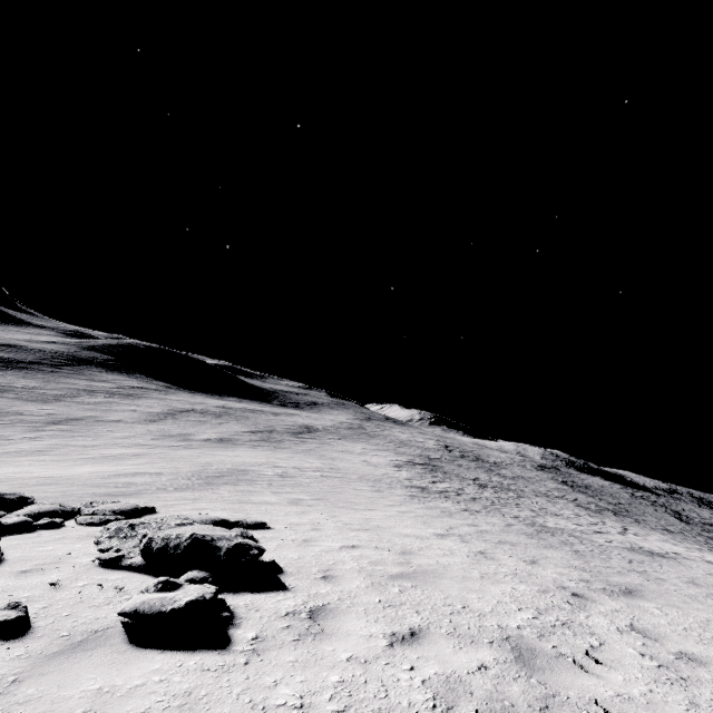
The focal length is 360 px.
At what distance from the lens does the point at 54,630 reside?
3.43 meters

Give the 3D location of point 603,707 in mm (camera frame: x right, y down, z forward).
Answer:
(1967, 2802, 2842)

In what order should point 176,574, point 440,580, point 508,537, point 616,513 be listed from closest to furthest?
point 176,574
point 440,580
point 508,537
point 616,513

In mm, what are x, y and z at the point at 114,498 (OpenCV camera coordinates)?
(-8342, 4890, 12273)

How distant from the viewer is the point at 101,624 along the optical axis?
359 centimetres

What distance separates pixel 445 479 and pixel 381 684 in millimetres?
34967

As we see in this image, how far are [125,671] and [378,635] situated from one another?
2.26 metres

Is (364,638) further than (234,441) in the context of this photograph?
No

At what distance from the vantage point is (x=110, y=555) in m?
5.52

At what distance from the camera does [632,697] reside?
3.03 metres

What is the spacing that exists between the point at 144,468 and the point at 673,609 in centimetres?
2310

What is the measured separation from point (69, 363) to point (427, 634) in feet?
307

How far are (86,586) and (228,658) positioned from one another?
280 cm

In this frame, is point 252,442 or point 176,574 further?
point 252,442

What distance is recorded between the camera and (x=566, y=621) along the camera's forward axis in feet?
15.3

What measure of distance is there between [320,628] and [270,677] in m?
0.99

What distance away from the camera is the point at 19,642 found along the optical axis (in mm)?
3180

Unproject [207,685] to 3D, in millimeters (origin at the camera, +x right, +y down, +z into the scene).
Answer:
(-1135, 2512, 2721)

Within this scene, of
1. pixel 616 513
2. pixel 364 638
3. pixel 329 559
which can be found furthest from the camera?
pixel 616 513

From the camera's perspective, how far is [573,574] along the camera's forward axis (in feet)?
24.2

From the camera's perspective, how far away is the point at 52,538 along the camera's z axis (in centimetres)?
686

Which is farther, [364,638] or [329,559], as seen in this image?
[329,559]

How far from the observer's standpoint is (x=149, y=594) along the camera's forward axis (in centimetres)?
383
